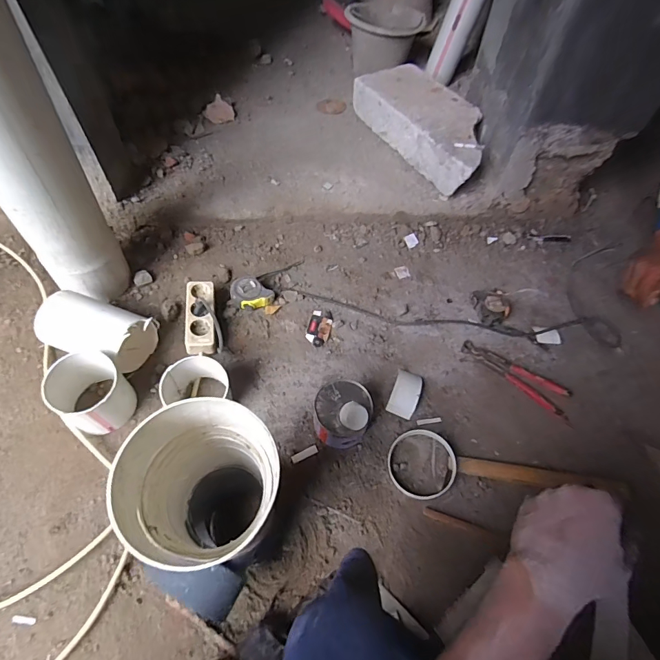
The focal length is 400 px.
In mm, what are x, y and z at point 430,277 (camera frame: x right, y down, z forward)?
(247, -129, 992)

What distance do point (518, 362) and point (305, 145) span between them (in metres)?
0.81

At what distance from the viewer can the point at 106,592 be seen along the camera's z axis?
0.62 m

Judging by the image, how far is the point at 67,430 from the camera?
0.76m

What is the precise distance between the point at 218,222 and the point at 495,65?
0.78m

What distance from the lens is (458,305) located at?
3.142 feet

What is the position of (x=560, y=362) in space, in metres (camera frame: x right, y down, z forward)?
(0.491, 0.068, 0.862)

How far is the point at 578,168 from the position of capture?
97.6 cm

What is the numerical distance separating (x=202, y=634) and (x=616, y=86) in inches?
47.38

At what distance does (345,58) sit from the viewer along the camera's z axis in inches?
56.39

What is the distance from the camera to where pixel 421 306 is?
3.082 ft

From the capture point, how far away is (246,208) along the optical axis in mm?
1012

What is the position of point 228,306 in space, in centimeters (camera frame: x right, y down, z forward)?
(-22.5, -5.3, 89.6)

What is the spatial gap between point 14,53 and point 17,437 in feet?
2.04

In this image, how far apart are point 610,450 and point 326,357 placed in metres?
0.57

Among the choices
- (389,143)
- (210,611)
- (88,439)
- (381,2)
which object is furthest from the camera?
(381,2)

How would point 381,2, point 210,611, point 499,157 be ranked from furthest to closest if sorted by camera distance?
1. point 381,2
2. point 499,157
3. point 210,611

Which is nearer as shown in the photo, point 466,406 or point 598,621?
point 598,621

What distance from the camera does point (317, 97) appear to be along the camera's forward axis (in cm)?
129.2

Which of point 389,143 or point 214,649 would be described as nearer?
point 214,649

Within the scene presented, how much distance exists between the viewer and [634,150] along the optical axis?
1.25 meters

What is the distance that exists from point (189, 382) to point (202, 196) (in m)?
0.49

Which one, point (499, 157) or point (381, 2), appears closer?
point (499, 157)
